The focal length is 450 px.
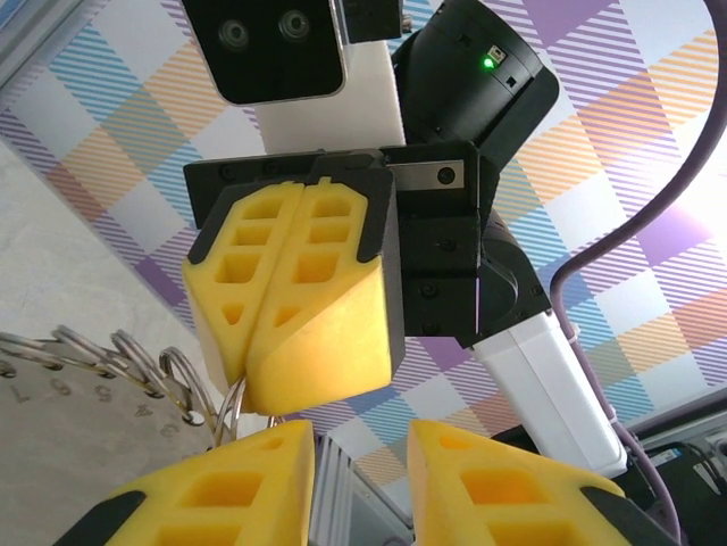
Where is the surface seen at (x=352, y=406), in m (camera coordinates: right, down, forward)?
(-0.008, 0.235, 0.793)

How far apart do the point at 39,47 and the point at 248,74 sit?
23.83 inches

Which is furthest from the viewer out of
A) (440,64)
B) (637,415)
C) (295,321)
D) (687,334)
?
(637,415)

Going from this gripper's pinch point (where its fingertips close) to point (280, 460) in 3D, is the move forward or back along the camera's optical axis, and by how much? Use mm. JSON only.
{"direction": "back", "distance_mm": 20}

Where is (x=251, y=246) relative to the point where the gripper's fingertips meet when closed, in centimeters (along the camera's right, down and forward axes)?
(-2.7, -4.2, 1.7)

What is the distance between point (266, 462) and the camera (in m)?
0.072

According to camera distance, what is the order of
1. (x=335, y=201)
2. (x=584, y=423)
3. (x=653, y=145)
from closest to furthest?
(x=335, y=201) < (x=584, y=423) < (x=653, y=145)

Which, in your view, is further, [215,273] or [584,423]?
[584,423]

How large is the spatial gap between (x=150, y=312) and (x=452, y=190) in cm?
56.5

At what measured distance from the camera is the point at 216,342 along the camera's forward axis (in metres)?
0.091

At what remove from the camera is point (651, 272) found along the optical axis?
0.649 meters

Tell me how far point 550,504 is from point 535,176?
60.3 centimetres

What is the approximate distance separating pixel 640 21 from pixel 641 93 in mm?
81

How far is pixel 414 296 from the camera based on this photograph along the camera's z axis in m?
0.159

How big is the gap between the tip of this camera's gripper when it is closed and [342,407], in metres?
0.731

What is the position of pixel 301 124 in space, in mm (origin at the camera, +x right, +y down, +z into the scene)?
(-19, -53, 156)

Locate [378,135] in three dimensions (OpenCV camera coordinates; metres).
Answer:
(0.008, -0.049, 0.158)

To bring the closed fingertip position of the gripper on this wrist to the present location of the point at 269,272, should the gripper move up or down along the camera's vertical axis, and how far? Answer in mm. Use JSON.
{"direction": "up", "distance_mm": 36}

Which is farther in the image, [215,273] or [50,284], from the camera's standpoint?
[50,284]

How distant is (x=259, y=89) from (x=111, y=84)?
57.0cm

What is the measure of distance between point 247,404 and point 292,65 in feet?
0.313

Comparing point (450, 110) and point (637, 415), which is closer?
point (450, 110)

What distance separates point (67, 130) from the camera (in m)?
0.611

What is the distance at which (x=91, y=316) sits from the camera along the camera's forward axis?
1.732 feet

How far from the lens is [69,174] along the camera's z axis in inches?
25.15

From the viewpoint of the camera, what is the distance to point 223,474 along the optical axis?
7.1cm

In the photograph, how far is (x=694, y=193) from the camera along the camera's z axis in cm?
59.4
